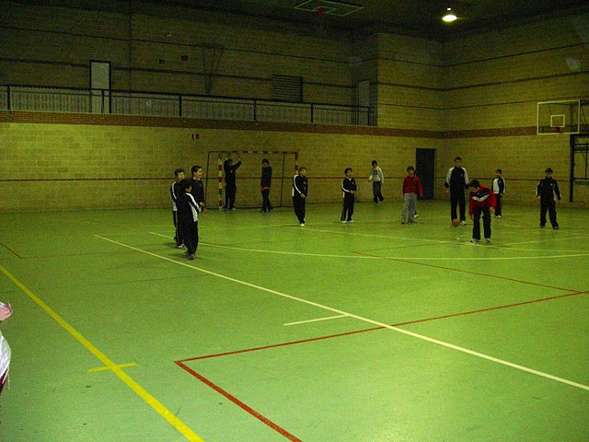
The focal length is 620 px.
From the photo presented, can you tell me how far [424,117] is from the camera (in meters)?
33.0

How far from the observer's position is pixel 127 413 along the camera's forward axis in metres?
4.40

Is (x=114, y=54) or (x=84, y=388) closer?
(x=84, y=388)

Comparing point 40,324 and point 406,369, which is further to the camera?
point 40,324

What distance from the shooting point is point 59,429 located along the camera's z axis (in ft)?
13.5

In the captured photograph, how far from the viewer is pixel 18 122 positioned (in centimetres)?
2323

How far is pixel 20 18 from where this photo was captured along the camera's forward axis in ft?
81.5

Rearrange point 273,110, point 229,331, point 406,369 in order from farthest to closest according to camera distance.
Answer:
point 273,110 > point 229,331 > point 406,369

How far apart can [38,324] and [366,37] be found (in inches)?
1087

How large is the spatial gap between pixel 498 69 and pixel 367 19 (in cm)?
684

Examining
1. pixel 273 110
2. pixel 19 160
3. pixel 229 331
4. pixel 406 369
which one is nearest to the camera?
pixel 406 369

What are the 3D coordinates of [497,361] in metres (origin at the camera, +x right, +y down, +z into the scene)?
(1.82, 1.26, 5.60)

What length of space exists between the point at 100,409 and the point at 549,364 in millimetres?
3808

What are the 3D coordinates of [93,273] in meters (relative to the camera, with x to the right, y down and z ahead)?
(-3.35, 0.87, 10.38)

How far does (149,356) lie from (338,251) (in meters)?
7.58

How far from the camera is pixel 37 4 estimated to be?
25094 millimetres

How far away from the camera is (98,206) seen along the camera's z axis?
2505 centimetres

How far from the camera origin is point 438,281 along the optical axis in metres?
9.67

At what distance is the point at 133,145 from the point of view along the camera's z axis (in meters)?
25.5

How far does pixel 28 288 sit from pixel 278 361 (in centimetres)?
505

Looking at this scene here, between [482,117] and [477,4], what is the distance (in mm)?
6869

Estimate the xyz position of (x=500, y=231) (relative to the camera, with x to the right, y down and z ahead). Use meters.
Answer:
(5.64, 0.29, 17.06)

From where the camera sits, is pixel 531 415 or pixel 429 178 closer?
pixel 531 415
